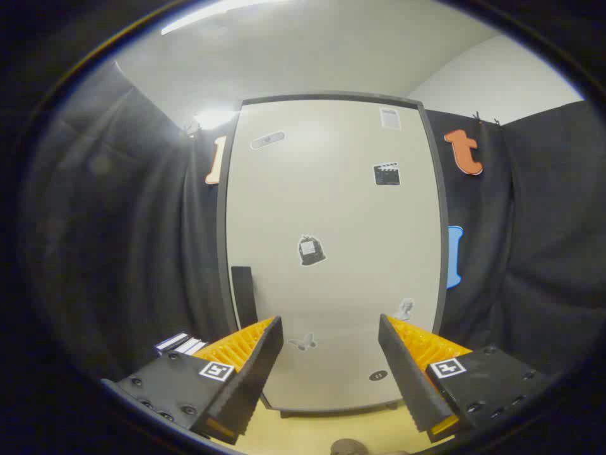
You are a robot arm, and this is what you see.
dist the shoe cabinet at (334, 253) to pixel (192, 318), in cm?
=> 93.2 cm
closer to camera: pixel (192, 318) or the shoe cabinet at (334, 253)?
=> the shoe cabinet at (334, 253)
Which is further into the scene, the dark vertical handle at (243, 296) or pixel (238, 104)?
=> pixel (238, 104)
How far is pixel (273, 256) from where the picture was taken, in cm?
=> 28.9 cm
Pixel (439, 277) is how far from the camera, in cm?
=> 27.4 cm
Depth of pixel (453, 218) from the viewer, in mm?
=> 708 mm
